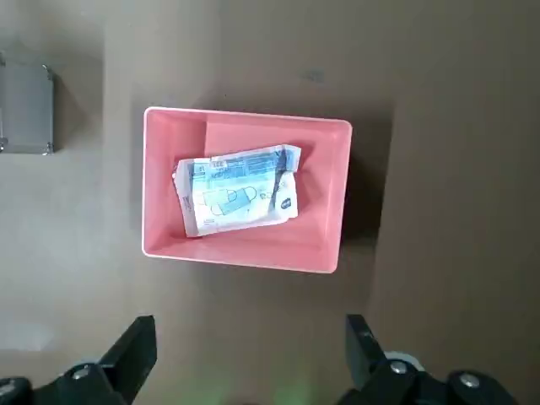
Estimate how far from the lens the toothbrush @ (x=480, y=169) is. I'd need a view that shows the toothbrush, and this one doesn't.
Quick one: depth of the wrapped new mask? Roughly 58.7 cm from the viewpoint.
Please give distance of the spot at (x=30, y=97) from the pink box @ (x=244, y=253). It's about 45.0 cm.
